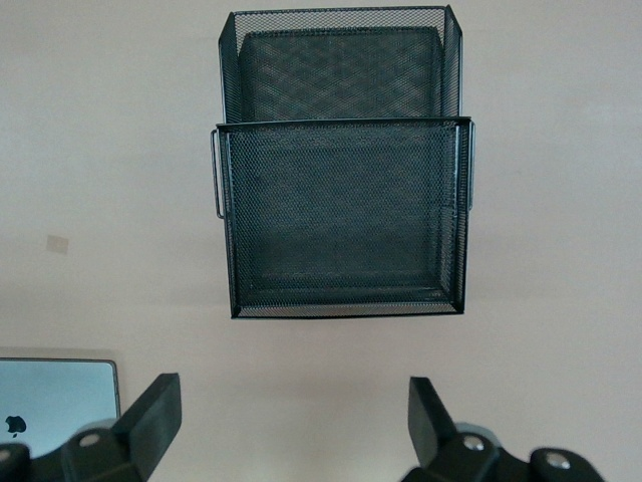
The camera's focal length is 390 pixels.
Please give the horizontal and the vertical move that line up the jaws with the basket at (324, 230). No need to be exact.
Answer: Right: 0.02 meters, up: 0.03 meters
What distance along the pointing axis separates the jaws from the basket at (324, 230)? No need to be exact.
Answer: 0.39 meters
